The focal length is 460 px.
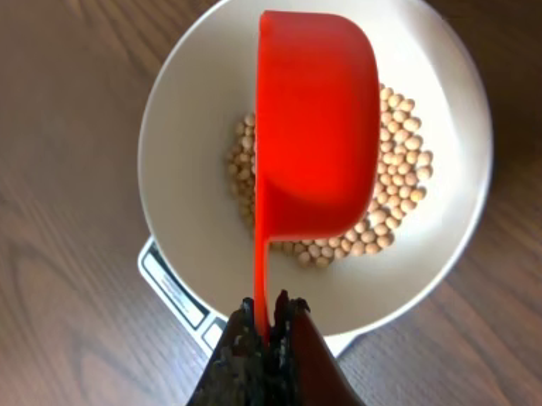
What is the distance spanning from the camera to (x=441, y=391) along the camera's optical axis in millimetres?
274

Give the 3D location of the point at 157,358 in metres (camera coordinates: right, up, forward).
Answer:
(-0.088, -0.121, 0.359)

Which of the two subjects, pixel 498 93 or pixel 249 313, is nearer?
pixel 249 313

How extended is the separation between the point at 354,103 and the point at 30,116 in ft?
1.352

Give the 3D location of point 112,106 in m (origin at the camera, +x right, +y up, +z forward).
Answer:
(-0.133, 0.081, 0.377)

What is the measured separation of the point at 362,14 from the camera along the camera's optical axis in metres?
0.211

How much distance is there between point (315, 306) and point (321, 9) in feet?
0.479

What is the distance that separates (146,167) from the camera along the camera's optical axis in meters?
0.236

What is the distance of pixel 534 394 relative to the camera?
10.04 inches

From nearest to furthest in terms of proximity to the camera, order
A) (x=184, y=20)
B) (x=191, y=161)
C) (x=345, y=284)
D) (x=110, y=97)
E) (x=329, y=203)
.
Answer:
(x=329, y=203)
(x=345, y=284)
(x=191, y=161)
(x=184, y=20)
(x=110, y=97)

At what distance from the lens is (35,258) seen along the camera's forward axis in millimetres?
416

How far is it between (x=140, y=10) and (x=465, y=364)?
1.131 ft

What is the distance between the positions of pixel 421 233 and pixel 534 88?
110mm

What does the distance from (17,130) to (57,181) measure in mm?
74

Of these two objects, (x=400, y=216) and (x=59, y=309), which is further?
(x=59, y=309)

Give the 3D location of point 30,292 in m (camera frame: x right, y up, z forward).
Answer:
(-0.222, -0.083, 0.418)

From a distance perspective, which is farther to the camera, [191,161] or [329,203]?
[191,161]

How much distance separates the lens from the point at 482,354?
265mm

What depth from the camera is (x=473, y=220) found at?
6.74 inches

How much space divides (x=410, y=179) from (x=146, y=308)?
0.231 metres

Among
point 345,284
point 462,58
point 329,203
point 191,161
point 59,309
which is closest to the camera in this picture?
point 329,203

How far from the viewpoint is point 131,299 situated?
1.211 ft

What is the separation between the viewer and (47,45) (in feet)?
1.343
